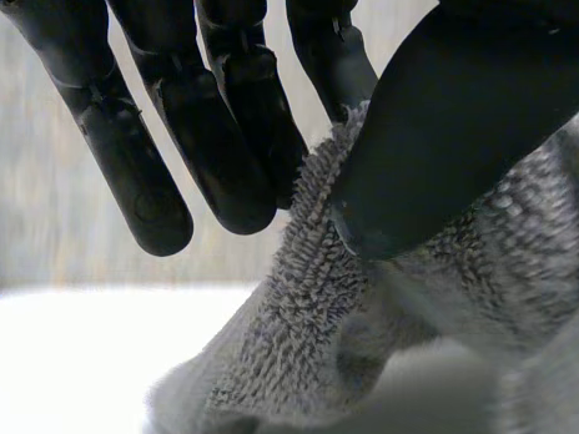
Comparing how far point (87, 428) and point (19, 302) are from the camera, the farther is point (19, 302).
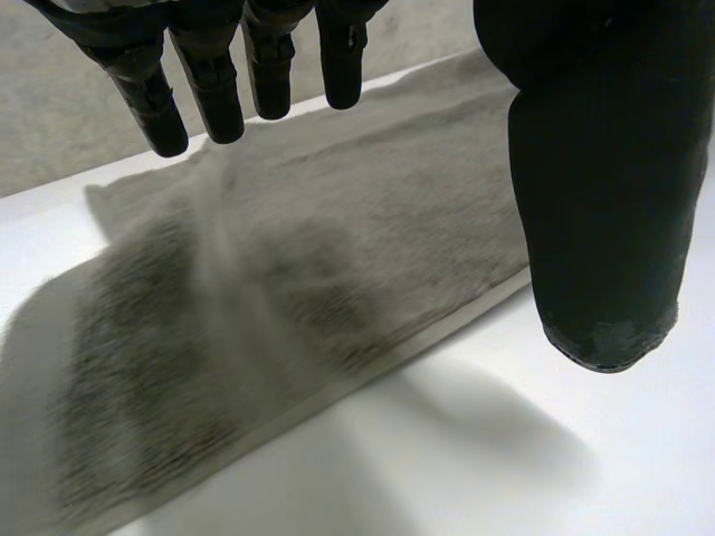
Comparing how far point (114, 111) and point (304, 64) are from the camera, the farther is point (304, 64).
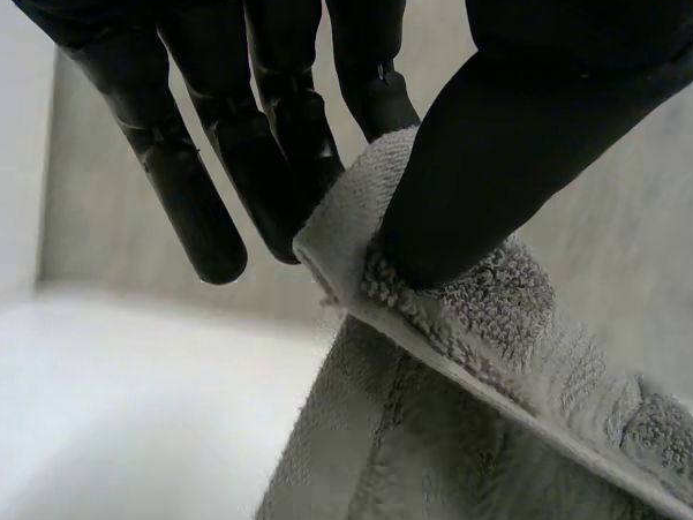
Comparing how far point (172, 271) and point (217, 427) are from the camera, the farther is point (172, 271).
